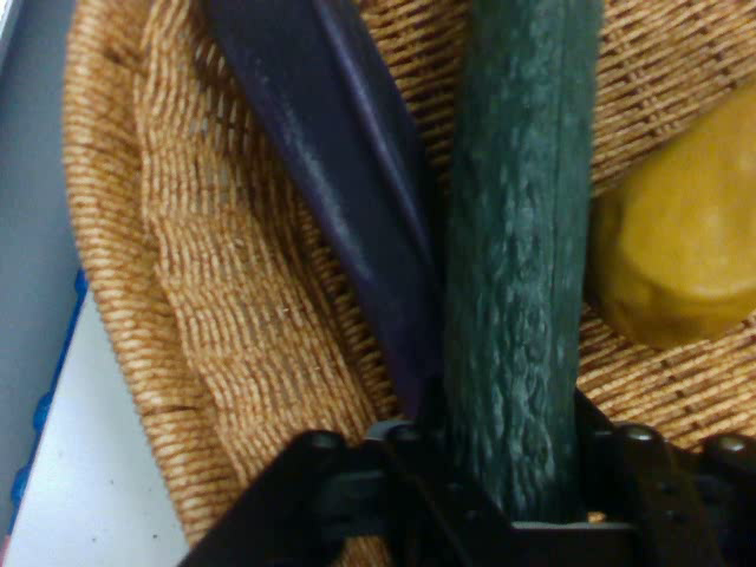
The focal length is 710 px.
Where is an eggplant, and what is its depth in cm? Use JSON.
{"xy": [341, 176], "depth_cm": 19.6}
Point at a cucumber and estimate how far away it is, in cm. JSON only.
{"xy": [519, 260], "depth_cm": 14.6}
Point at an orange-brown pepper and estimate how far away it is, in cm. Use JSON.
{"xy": [685, 236], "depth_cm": 17.6}
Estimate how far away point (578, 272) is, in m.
0.15
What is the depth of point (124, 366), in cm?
17.3
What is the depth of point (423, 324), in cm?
19.8
